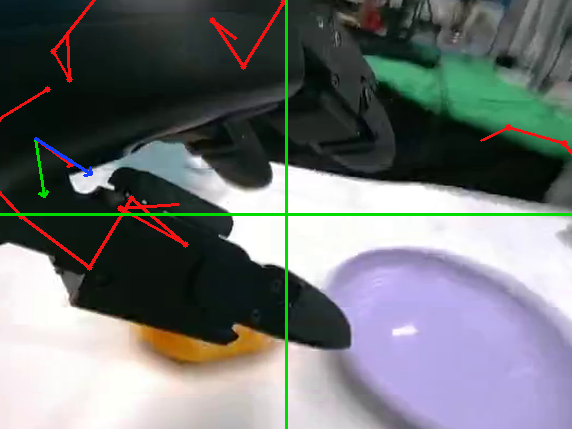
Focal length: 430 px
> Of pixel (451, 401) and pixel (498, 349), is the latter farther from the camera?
Yes.
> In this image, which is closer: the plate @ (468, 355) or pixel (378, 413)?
Pixel (378, 413).
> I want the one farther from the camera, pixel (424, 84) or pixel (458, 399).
Pixel (424, 84).
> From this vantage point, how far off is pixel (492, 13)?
148.0 in.
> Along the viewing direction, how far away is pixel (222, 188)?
19.1 in.
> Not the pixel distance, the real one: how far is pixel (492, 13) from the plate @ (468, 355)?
170.6 in.
